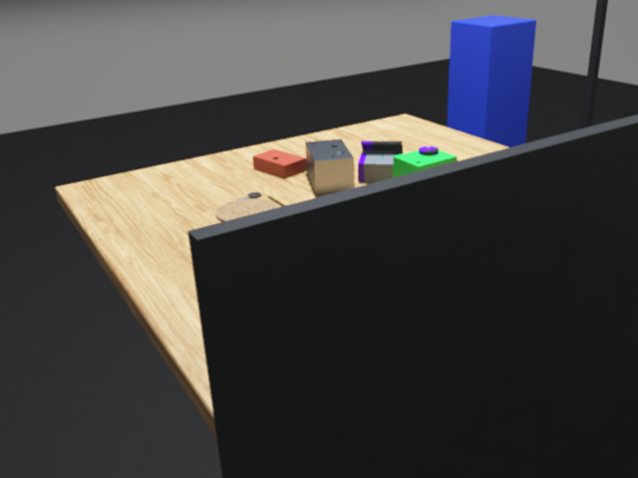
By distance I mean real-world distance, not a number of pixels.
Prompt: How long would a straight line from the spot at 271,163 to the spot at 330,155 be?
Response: 14.2 cm.

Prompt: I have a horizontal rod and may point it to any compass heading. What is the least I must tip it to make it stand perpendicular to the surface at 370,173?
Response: 0 degrees.

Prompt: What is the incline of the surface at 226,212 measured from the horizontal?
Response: 0 degrees.

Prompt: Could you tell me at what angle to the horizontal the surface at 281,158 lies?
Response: 2 degrees.

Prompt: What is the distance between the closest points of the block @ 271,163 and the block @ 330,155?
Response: 0.6 cm.

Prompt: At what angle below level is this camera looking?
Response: 25 degrees.

